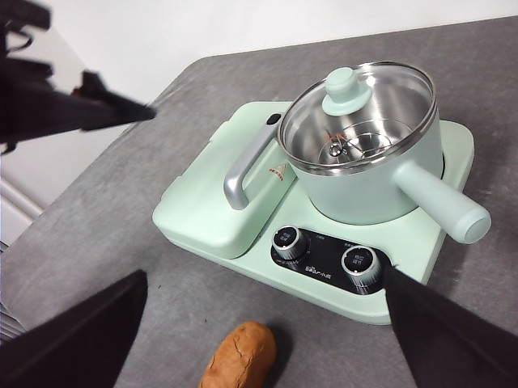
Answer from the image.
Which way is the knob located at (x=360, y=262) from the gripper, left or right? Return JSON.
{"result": "right"}
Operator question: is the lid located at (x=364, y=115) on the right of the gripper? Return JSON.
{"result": true}
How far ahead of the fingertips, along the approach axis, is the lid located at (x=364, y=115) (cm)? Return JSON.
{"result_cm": 27.6}
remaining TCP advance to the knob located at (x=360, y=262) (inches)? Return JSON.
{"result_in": 7.5}
